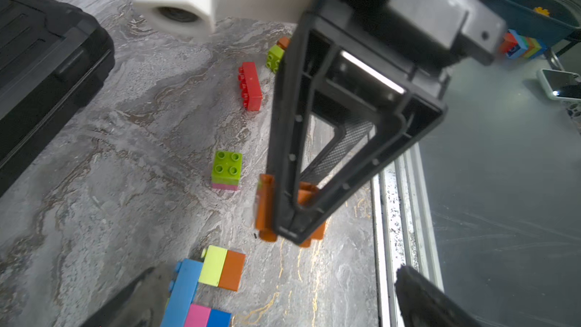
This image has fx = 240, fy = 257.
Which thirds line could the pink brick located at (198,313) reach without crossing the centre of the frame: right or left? left
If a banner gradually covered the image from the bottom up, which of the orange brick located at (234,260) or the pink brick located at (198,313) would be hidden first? the pink brick
